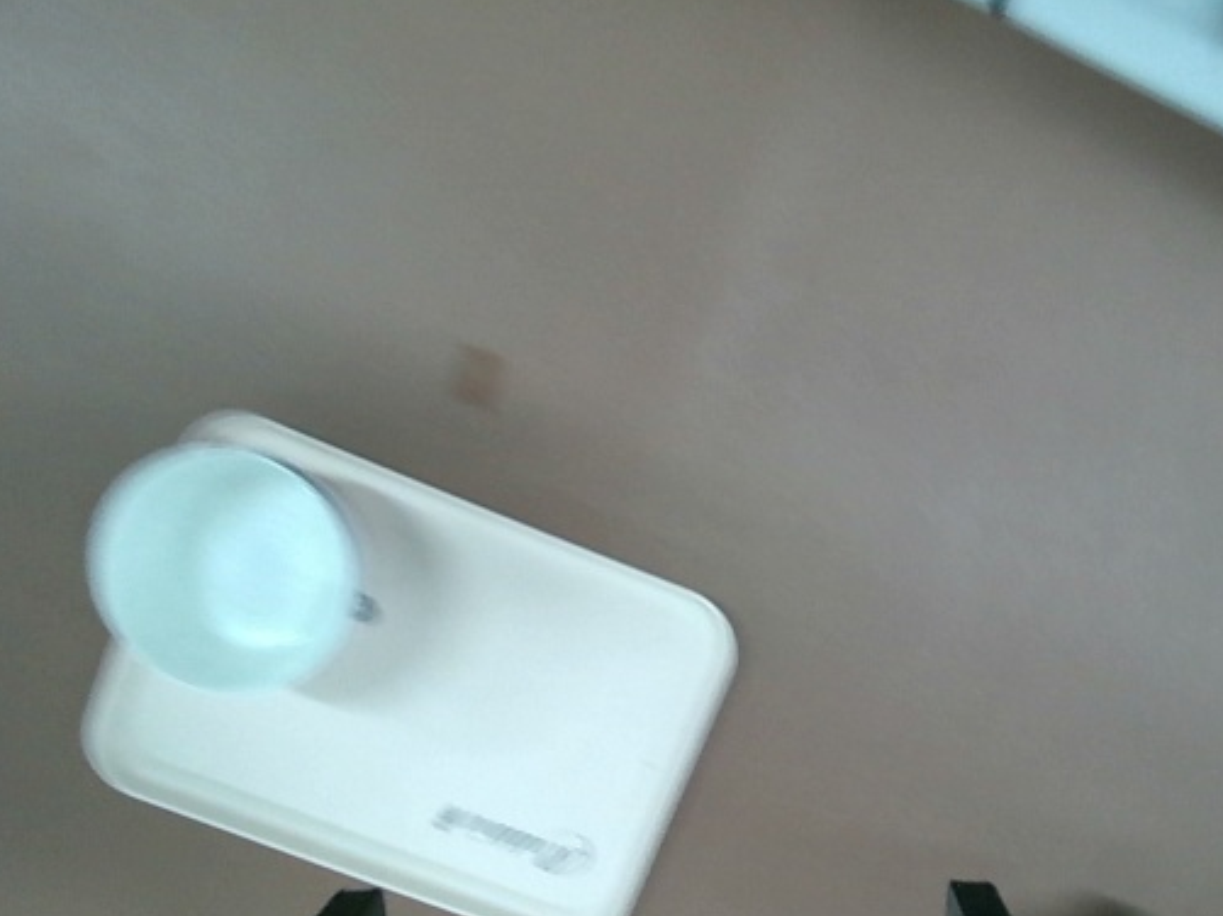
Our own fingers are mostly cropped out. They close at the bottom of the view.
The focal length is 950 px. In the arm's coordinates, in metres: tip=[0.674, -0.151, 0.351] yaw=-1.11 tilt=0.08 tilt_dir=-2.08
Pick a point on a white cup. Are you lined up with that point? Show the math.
White cup: pixel (222, 561)
Where the gripper would land: (682, 559)
Offset right in the image ≈ -0.239 m
Offset up in the image ≈ 0.008 m
Image right, in the arm's axes = (cos(yaw), sin(yaw)) = (cos(-1.11), sin(-1.11)) = (0.445, -0.896)
Image up, in the arm's axes = (-sin(yaw), cos(yaw)) = (0.896, 0.445)
Move = offset right × image right + offset up × image up = -0.239 × (0.445, -0.896) + 0.008 × (0.896, 0.445) = (-0.099, 0.218) m
Goal = tip + move = (0.674, -0.151) + (-0.099, 0.218) = (0.575, 0.067) m
Distance to move = √((-0.099)² + 0.218²) = 0.239 m
Lined up (within 0.02 m)? 0.239 ≥ 0.02, so no
